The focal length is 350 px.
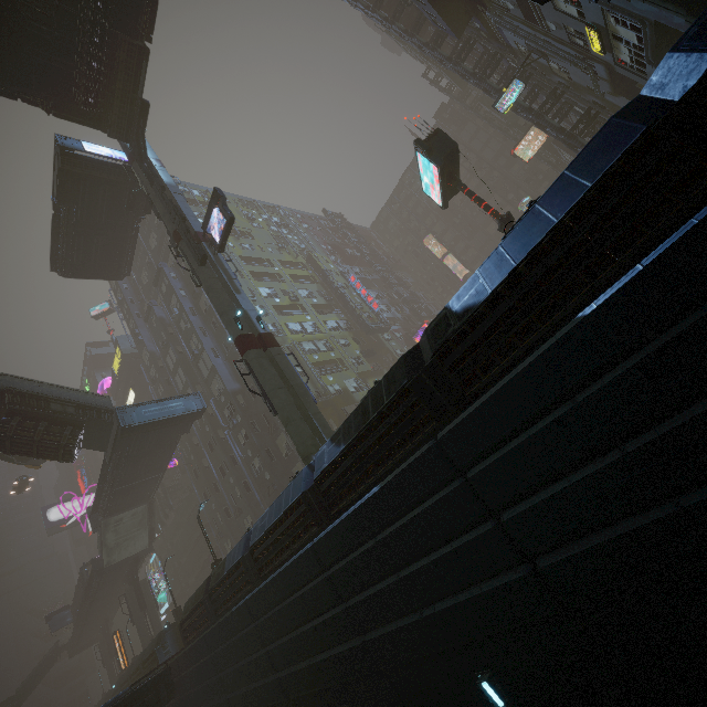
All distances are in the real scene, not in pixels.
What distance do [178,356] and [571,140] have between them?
1633 inches

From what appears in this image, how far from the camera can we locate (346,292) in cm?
4959

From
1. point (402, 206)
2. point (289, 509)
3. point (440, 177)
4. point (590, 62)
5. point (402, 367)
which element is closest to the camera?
point (402, 367)

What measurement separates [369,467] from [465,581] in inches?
134

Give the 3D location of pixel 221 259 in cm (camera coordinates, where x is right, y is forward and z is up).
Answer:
(-816, 2184, 584)

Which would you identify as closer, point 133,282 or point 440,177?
point 440,177

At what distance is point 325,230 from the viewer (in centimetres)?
6575

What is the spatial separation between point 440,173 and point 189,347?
31.0 meters

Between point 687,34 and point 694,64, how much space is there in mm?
644

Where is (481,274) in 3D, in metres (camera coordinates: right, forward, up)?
(2.69, 7.46, 1.67)

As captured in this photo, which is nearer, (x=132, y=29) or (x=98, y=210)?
(x=132, y=29)

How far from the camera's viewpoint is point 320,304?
46781 mm

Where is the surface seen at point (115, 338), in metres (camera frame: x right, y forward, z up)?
(-38.98, 57.88, 2.44)

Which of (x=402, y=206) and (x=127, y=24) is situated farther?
(x=402, y=206)

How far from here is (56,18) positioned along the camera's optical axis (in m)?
19.3

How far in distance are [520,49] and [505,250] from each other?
28.0 metres

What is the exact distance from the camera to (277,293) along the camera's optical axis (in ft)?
142

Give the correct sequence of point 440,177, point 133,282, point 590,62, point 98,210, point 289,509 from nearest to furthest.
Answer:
point 289,509 → point 440,177 → point 590,62 → point 98,210 → point 133,282

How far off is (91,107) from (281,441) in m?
26.8

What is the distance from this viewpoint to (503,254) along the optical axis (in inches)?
278

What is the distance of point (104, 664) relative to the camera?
52.3 meters

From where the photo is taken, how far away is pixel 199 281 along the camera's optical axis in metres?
19.8

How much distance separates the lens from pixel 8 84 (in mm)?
20188
